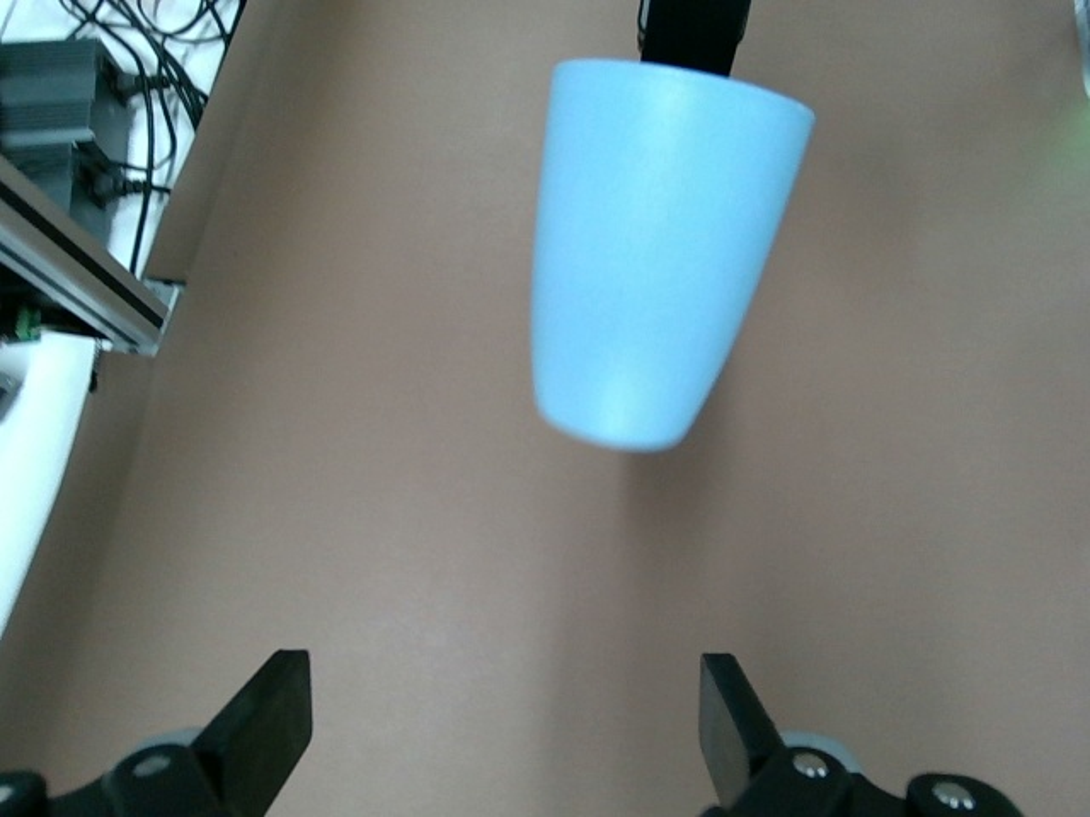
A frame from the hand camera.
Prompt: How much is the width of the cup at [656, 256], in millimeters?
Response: I'd estimate 92 mm.

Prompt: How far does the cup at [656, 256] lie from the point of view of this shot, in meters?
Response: Approximately 0.25 m.

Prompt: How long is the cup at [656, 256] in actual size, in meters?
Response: It's 0.14 m long.

